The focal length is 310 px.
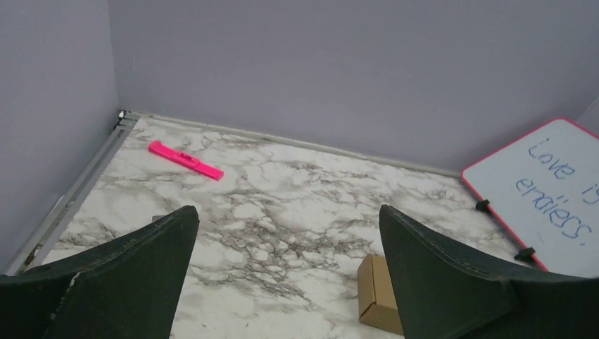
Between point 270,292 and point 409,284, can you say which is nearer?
point 409,284

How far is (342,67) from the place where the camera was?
2.294 ft

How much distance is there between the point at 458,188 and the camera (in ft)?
2.826

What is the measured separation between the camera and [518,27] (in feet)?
2.188

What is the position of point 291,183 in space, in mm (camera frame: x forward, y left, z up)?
(668, 24, -22)

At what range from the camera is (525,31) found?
674 millimetres

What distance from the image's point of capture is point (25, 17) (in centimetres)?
38.0

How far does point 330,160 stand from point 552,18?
0.576m

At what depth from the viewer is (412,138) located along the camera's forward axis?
84.2 centimetres

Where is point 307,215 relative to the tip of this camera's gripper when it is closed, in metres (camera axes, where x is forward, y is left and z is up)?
(0.457, -0.018, -0.064)

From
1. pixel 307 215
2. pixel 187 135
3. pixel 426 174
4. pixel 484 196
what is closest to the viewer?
pixel 307 215

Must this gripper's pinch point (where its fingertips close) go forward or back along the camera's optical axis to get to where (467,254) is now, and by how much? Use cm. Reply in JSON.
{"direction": "back", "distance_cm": 6.4}

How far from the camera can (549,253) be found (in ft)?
2.134

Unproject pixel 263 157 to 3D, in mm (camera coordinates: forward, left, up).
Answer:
(714, 91, 37)

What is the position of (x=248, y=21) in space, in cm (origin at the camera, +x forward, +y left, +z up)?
(62.1, 10.9, 30.9)

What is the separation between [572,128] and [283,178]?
0.749 metres

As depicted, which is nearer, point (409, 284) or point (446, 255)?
point (446, 255)

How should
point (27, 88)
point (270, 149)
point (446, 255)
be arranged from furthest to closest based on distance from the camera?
point (270, 149) > point (27, 88) > point (446, 255)

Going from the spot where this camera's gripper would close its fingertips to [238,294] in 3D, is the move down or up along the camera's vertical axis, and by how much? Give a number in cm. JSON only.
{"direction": "down", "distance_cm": 15.7}

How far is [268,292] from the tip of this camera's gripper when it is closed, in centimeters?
34.8

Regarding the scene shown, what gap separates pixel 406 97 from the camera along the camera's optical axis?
760 millimetres

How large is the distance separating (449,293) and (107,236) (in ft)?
1.640

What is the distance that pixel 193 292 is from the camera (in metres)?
0.424

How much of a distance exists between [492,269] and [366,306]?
0.418 m

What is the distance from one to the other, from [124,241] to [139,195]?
483 millimetres

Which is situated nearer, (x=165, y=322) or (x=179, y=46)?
(x=165, y=322)

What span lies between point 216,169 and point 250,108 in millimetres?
202
